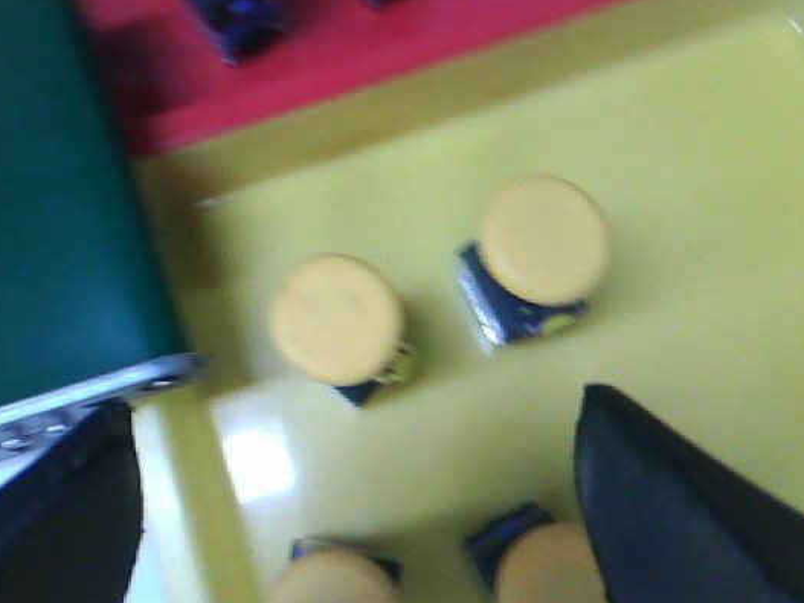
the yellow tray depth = 12 in
